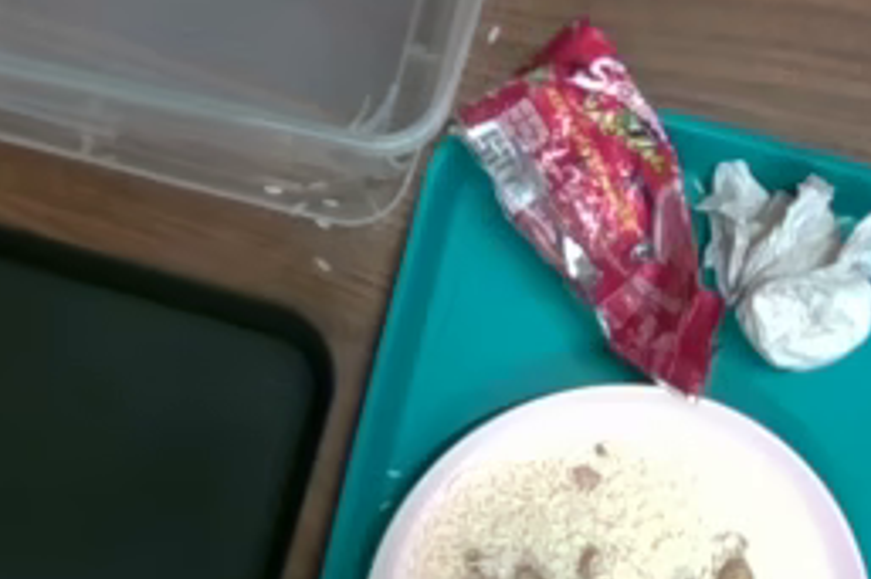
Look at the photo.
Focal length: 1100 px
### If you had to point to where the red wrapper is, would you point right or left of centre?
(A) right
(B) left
(A) right

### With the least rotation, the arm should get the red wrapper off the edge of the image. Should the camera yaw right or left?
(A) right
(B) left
(B) left

